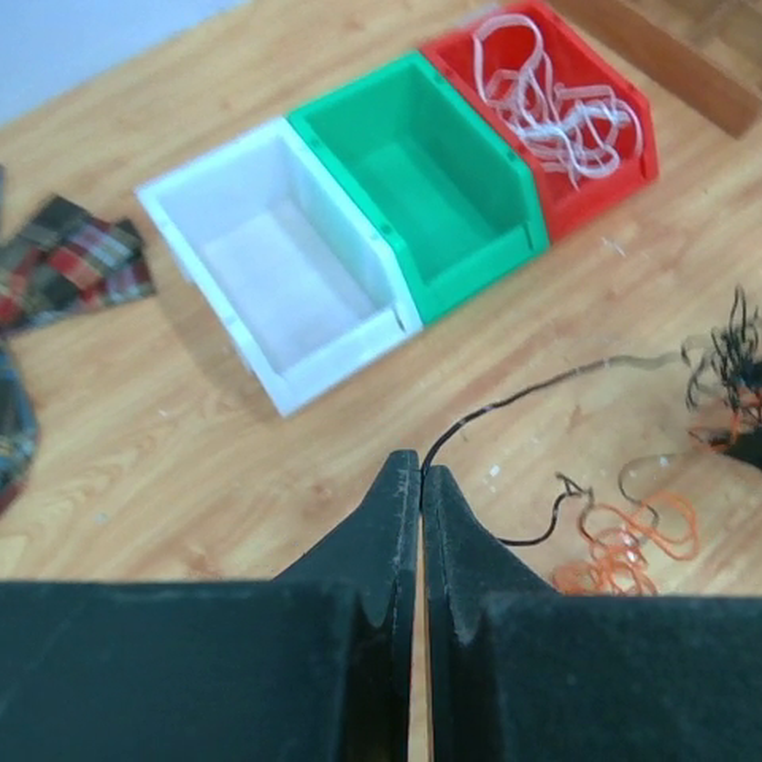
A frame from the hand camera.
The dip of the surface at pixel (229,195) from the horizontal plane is 90 degrees.
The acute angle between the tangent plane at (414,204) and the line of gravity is 89 degrees.
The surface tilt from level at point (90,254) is 5 degrees.
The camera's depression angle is 68 degrees.
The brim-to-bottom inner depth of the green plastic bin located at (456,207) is 7.6 cm.
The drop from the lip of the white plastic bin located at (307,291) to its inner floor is 7.6 cm.
